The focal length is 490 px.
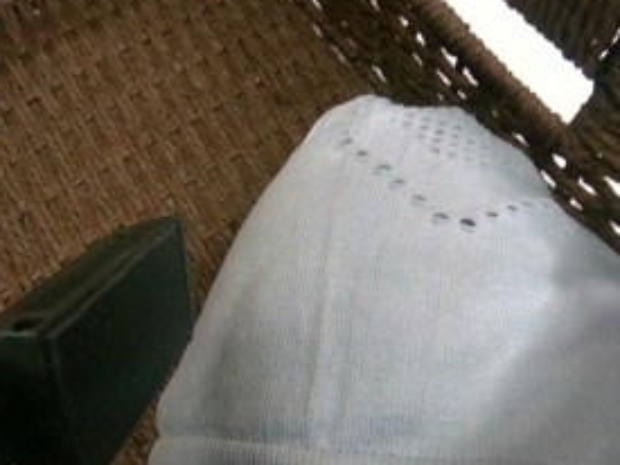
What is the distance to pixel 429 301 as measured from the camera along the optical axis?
93 millimetres

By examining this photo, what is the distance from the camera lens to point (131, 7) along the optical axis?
9.50 inches

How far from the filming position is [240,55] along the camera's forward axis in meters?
0.226

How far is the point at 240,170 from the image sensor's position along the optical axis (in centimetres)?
20.5

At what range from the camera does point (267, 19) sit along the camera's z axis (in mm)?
232

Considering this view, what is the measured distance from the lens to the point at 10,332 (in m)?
0.062

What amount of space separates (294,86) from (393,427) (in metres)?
0.166

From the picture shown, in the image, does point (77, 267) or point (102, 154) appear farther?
point (102, 154)

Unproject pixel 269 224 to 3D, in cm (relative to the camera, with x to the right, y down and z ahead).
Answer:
(-0.9, -0.2, 11.7)

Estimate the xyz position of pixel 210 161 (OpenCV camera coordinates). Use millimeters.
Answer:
(-40, -29, 208)

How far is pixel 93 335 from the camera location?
6.9cm

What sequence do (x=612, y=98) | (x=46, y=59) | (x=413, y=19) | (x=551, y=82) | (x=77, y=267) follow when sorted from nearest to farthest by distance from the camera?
(x=77, y=267)
(x=612, y=98)
(x=413, y=19)
(x=551, y=82)
(x=46, y=59)

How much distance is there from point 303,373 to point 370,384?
1.3cm

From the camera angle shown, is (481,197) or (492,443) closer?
(492,443)

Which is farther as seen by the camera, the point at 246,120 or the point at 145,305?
the point at 246,120

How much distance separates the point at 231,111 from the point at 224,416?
0.482 feet

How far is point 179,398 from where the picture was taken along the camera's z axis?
0.365ft

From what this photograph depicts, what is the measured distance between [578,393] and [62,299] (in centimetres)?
8.4

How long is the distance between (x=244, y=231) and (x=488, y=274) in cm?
6.0

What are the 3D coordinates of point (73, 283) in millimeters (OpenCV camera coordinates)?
(-32, 7, 72)

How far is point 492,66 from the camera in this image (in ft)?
0.451

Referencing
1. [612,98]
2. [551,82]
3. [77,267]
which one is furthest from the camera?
[551,82]

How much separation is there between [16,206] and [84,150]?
0.109 ft
